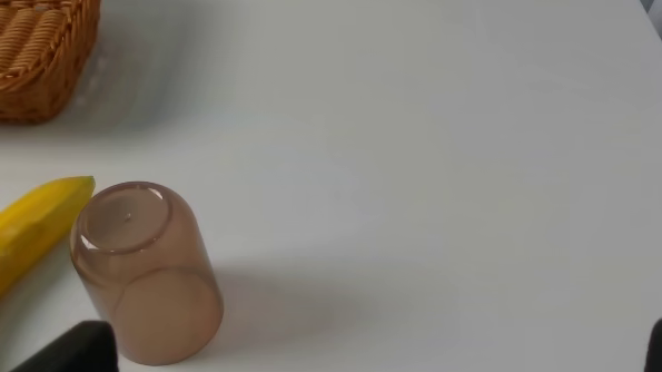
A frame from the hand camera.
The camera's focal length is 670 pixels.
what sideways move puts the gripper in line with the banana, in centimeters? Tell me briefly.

Maybe 20.1 centimetres left.

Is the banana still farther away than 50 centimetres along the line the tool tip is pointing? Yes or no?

no

